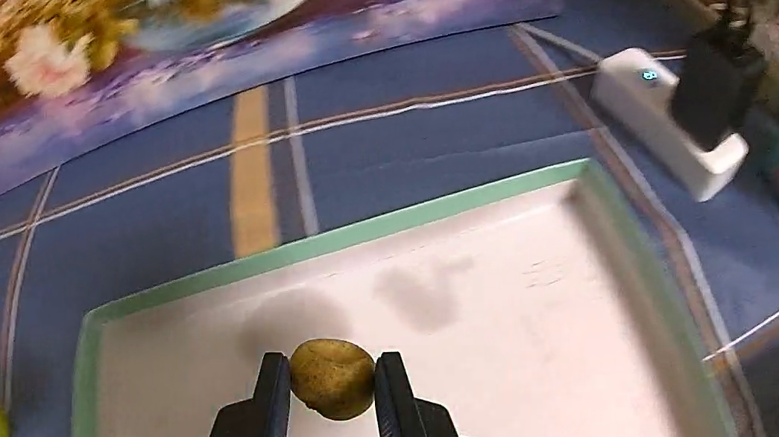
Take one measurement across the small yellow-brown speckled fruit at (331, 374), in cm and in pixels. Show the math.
Real span ≈ 2.4 cm
Edge pixels: (331, 339), (331, 419)
Span in the image = 419 − 339 = 80 px
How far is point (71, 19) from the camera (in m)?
0.29
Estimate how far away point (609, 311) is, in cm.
19.0
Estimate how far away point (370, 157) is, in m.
0.28
